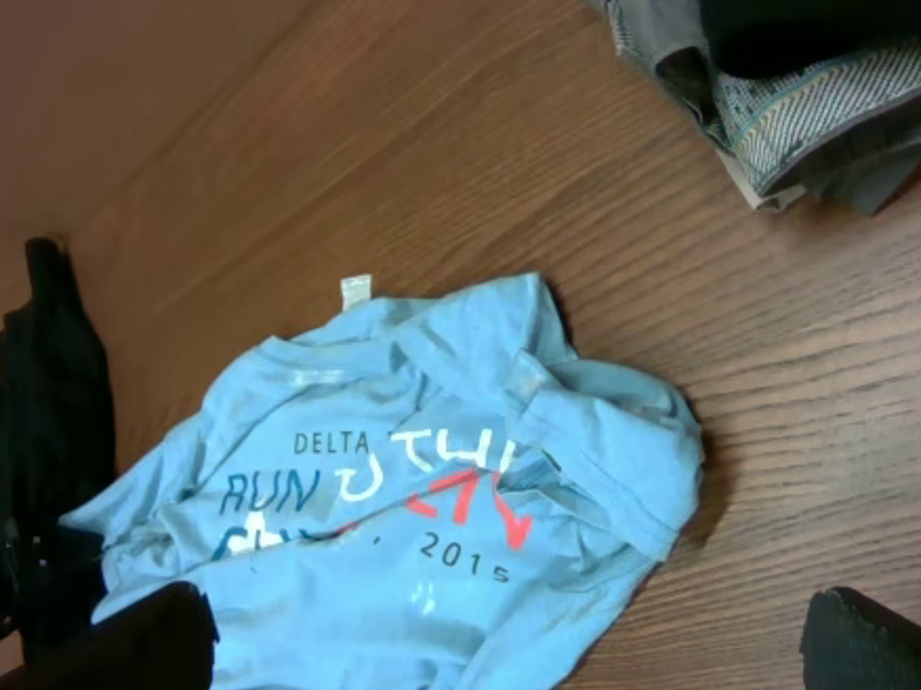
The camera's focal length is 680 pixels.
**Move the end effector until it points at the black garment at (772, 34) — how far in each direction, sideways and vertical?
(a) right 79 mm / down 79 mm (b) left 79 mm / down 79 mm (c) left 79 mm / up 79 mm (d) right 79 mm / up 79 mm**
d

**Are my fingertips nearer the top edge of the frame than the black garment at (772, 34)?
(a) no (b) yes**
a

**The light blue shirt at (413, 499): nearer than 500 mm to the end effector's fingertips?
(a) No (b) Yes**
b

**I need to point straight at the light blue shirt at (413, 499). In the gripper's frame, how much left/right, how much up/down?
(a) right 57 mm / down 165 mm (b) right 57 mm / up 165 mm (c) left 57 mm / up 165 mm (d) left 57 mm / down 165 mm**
d

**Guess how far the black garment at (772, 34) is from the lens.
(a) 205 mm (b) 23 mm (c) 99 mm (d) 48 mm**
a

